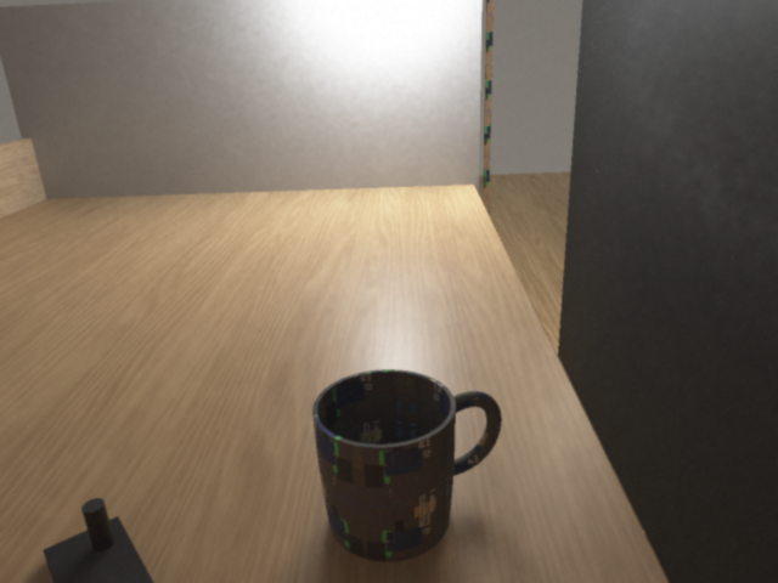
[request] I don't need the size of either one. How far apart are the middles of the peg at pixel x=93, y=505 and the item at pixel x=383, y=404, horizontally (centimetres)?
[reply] 16.7 centimetres
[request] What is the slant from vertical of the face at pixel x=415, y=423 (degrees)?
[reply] 2 deg
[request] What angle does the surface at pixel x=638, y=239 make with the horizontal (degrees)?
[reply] 90 deg
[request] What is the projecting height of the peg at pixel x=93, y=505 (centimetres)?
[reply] 2.8 centimetres
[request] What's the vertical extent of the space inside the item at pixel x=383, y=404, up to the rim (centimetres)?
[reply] 7.8 centimetres
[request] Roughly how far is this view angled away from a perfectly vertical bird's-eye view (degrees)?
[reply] 68 deg
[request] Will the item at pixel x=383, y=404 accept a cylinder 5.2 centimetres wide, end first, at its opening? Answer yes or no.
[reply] yes
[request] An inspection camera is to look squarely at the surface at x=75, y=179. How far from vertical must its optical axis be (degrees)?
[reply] 90 deg
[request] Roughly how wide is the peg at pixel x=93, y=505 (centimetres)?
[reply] 1.2 centimetres
